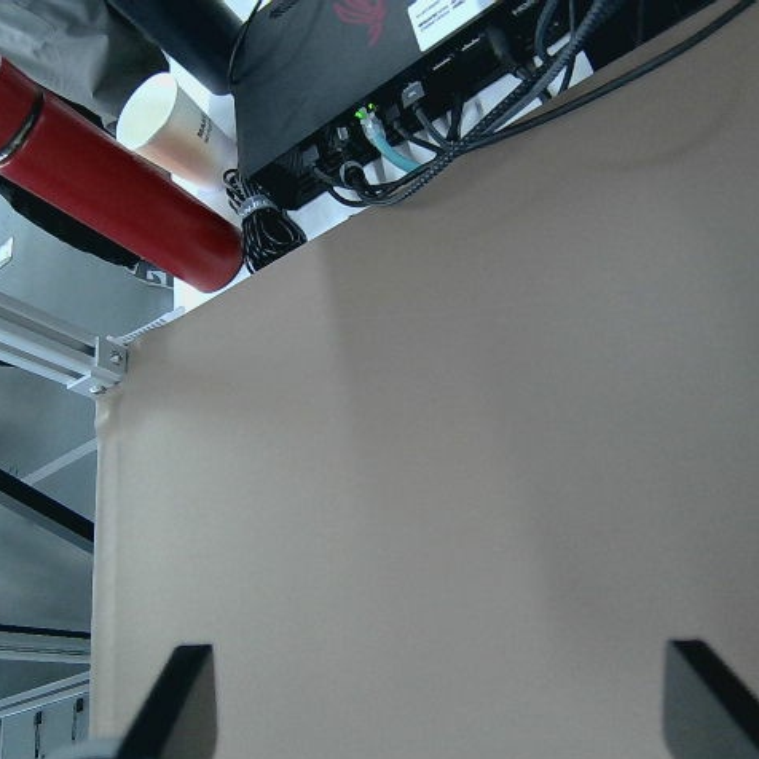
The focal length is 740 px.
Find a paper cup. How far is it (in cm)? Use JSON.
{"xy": [163, 126], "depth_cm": 58.2}
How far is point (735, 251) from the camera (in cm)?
31.5
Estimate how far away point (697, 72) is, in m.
0.35
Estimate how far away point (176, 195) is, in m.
0.55
